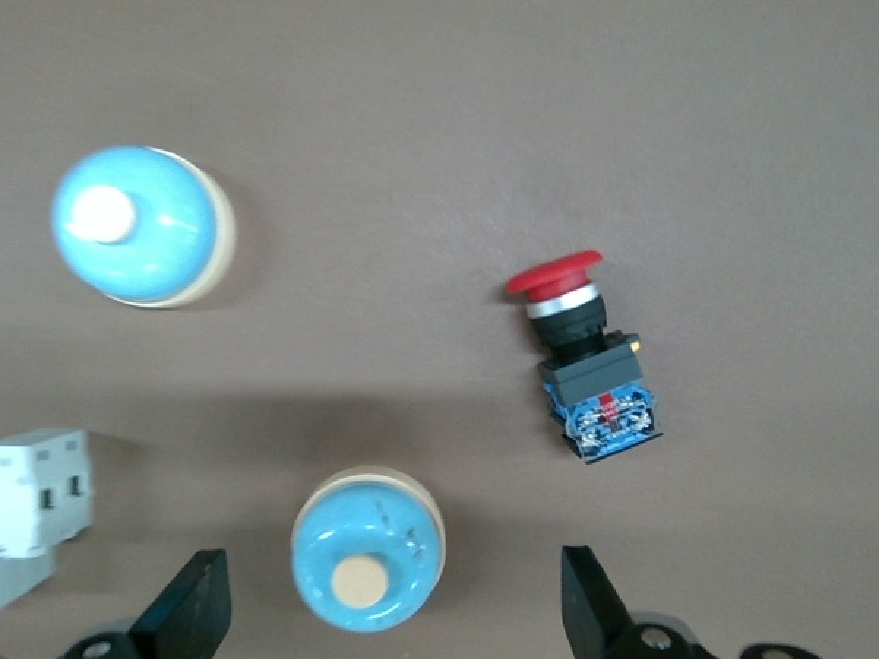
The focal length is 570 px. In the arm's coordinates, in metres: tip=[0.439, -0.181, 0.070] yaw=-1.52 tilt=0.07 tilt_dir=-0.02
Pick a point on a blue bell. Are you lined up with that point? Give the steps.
Blue bell: pixel (366, 550)
Going straight down, the gripper lands at: (401, 500)
Offset right in the image ≈ -0.013 m
Offset up in the image ≈ -0.015 m
Image right, in the arm's axes = (cos(yaw), sin(yaw)) = (cos(-1.52), sin(-1.52)) = (0.051, -0.999)
Image up, in the arm's axes = (-sin(yaw), cos(yaw)) = (0.999, 0.051)
Move = offset right · image right + offset up · image up = -0.013 · (0.051, -0.999) + (-0.015) · (0.999, 0.051) = (-0.016, 0.012) m
New position = tip + move = (0.439, -0.181) + (-0.016, 0.012) = (0.423, -0.169) m
Length of the move = √((-0.016)² + 0.012²) = 0.02000 m
Lined up (within 0.02 m)? 0.02000 ≥ 0.02, so no
